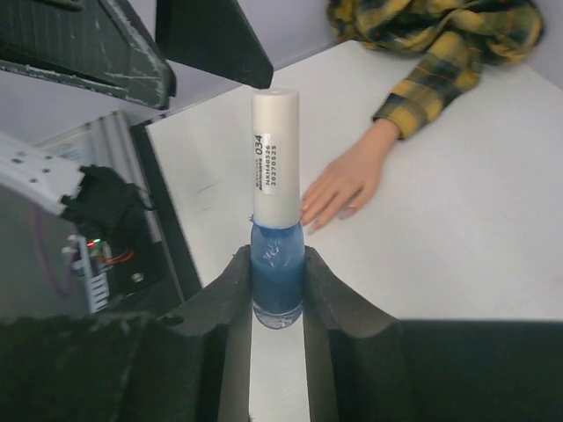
(1) Give me the range from the camera to the small blue bottle @ <279, 281>.
[a] 5 inches
[b] 2 inches
Solution: a
(2) What's the additional depth of the surface at <328, 124> compared with the surface at <382, 241>?
[a] 9 inches
[b] 5 inches
[c] 15 inches
Solution: b
(3) I want to know how far the surface at <375, 136> is from the camera.
[a] 13 inches
[b] 22 inches
Solution: b
(4) Tell me how far into the scene the surface at <97, 193> sits, measured from the camera.
[a] 9 inches
[b] 17 inches
Solution: b
(5) Say the depth of the surface at <543, 232>.
[a] 34 inches
[b] 19 inches
Solution: b
(6) Estimate the true distance between the surface at <382, 241> and the small blue bottle @ <279, 281>.
[a] 28 inches
[b] 16 inches
Solution: b
